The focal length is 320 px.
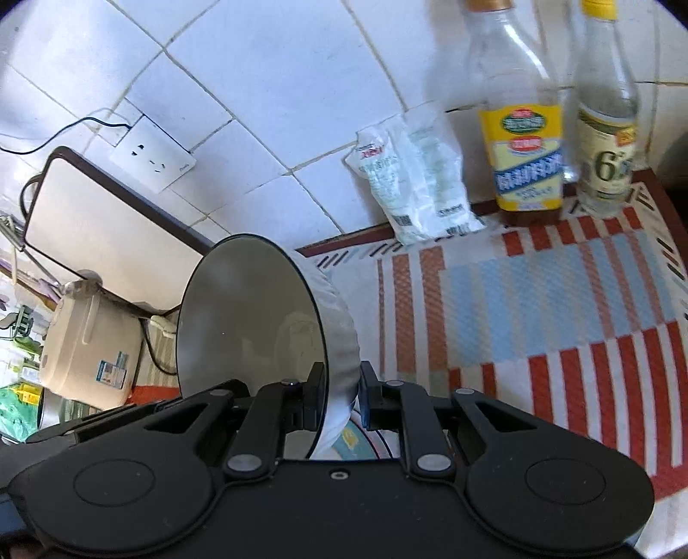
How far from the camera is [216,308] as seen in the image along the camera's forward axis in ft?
0.544

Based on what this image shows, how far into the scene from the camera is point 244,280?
0.528ft

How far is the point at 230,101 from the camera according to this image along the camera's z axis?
9.59 inches

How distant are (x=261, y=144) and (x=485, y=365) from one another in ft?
1.028

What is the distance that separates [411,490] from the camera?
0.049m

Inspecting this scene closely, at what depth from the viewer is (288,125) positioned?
273mm

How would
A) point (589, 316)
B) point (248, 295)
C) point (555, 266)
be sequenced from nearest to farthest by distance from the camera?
point (248, 295)
point (589, 316)
point (555, 266)

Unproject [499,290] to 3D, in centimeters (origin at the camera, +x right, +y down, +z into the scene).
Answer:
(16.4, -0.7, 29.1)

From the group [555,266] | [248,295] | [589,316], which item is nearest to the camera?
[248,295]

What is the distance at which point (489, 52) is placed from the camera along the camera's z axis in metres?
0.161

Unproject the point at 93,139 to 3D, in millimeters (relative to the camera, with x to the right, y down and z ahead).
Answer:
(-278, -181, 251)

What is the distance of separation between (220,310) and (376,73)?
22.5 cm

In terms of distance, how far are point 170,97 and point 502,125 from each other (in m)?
0.293

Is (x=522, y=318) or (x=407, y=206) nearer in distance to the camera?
(x=522, y=318)

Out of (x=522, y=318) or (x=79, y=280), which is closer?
(x=522, y=318)

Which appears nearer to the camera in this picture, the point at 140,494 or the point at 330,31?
the point at 140,494

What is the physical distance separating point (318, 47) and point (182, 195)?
0.254 metres

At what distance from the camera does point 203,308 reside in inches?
6.49

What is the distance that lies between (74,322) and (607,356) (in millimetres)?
802

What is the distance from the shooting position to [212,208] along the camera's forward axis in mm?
387

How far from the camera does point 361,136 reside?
284mm

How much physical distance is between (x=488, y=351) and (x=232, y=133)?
33.3cm

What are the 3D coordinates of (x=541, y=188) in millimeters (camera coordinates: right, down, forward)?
(191, -102, 239)
